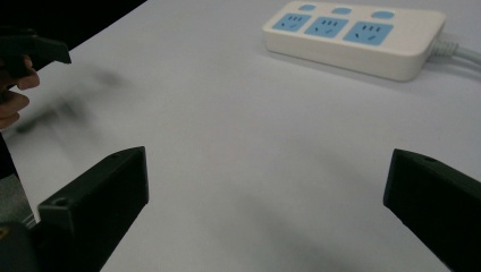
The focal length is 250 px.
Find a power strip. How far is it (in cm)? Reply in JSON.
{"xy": [371, 40], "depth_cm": 21.8}
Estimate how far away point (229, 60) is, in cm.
31.5
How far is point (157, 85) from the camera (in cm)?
32.9
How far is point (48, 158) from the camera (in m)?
0.299
